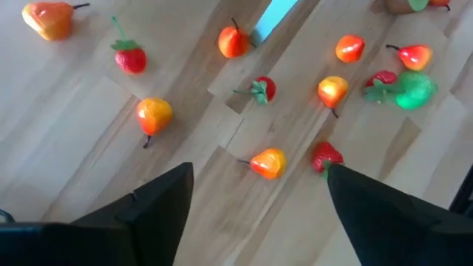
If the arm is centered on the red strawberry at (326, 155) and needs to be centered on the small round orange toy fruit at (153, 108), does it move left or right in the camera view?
left
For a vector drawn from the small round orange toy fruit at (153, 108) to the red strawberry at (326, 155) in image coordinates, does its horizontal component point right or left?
right
